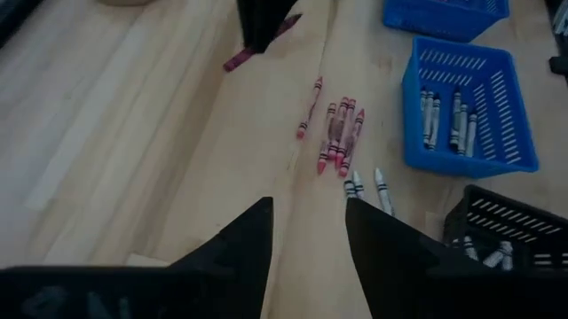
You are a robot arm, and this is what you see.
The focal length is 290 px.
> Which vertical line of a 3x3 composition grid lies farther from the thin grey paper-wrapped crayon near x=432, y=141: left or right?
left
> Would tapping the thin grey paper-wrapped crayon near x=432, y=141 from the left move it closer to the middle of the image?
no
